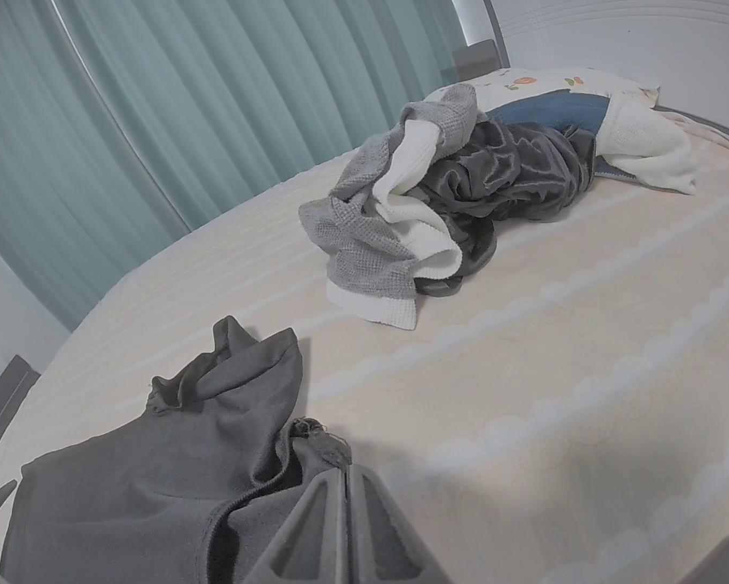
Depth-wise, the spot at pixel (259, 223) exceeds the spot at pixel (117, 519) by 53 centimeters.
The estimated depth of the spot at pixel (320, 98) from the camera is 117 centimeters.
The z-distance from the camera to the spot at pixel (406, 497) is 12 centimeters.
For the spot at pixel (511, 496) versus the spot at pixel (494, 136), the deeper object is the spot at pixel (494, 136).
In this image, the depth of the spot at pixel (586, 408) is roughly 12 centimeters.
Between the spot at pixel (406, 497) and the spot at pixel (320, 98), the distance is 148 centimeters.
